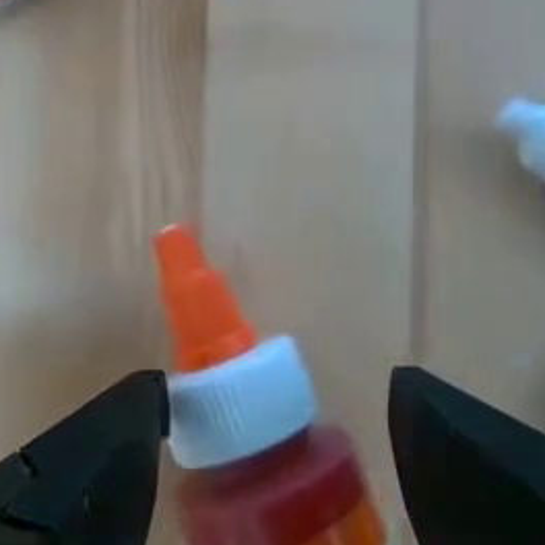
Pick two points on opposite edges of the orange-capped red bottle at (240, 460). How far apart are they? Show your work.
True size ≈ 2.7 cm
Endpoints: (180, 487), (322, 425)
Size in pixels = √((322 − 180)² + (487 − 425)²) = 155 px
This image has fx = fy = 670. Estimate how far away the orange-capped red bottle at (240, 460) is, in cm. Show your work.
Distance from the camera = focal length × true size ÷ size in pixels = 670 × 2.7 ÷ 155 = 11.7 cm
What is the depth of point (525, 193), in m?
0.138
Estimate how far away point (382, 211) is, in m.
0.137
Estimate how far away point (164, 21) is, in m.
0.134
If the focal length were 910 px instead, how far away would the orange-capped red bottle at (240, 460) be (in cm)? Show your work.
Distance from the camera = focal length × true size ÷ size in pixels = 910 × 2.7 ÷ 155 = 15.9 cm
